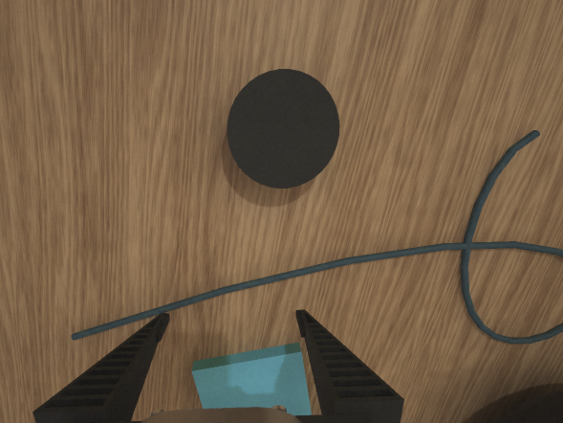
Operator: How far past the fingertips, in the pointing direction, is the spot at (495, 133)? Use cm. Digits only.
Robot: 0.7
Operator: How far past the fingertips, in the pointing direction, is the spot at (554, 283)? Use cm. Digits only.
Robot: 0.7
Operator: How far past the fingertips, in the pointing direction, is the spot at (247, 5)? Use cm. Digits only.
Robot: 0.6
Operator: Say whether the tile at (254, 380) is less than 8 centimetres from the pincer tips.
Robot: Yes.
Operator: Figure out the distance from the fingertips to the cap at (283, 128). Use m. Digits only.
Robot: 0.096
